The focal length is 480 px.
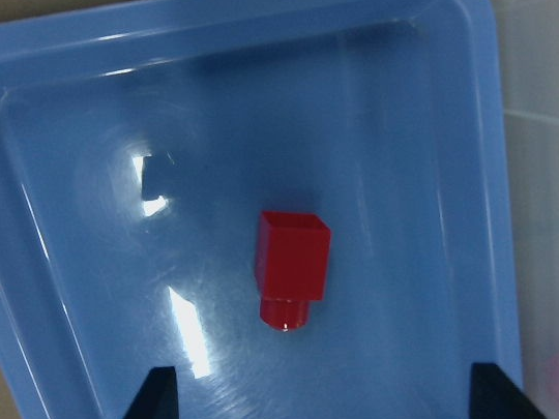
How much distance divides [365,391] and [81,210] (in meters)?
0.19

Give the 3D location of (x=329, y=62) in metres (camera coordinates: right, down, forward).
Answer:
(0.024, -0.071, 0.230)

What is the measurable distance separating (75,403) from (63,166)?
4.70 inches

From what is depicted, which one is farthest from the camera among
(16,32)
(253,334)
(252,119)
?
(253,334)

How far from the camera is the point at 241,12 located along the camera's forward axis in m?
0.19

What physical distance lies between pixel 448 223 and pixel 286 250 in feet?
0.29

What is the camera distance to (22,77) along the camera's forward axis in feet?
0.67

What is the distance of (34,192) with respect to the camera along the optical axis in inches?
8.91

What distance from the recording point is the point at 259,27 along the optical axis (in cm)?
20.4

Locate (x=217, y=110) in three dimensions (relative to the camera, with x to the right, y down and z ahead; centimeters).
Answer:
(-2.9, -4.8, 23.0)

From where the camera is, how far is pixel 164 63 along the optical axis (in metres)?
0.22

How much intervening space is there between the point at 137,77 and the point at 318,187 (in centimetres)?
10.2

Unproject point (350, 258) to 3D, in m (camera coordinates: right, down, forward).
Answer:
(0.038, 0.026, 0.259)

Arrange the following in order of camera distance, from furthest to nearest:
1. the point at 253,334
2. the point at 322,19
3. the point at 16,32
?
the point at 253,334 > the point at 322,19 > the point at 16,32

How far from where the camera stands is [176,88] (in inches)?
8.81

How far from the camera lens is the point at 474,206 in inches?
9.63

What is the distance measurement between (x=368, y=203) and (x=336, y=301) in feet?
0.19

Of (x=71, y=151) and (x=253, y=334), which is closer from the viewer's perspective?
(x=71, y=151)

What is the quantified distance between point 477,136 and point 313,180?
0.08 m

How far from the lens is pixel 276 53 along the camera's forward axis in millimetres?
225

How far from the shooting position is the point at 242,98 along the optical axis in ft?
0.75

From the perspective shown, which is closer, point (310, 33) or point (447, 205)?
point (310, 33)

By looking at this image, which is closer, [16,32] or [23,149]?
[16,32]
